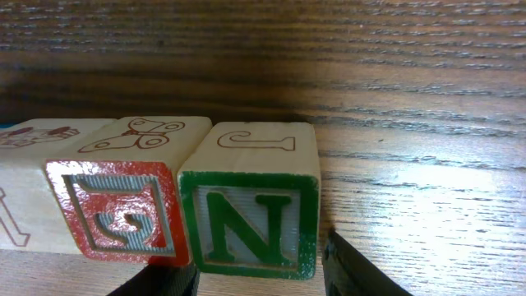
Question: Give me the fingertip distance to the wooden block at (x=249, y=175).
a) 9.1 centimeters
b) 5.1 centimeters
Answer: b

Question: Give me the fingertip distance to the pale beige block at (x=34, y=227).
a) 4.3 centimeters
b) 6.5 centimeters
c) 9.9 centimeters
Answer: b

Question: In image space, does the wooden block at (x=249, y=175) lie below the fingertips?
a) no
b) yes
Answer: a

